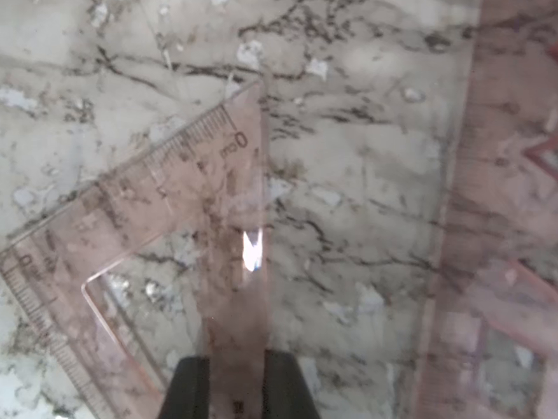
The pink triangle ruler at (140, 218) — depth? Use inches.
Roughly 3.7 in from the viewpoint.

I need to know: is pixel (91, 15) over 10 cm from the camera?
No

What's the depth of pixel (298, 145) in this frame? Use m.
Approximately 0.090 m.

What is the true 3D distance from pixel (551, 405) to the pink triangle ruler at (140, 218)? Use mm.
Roughly 97 mm in a straight line.

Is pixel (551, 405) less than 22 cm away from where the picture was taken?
Yes

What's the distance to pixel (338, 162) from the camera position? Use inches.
Close to 3.6 in.

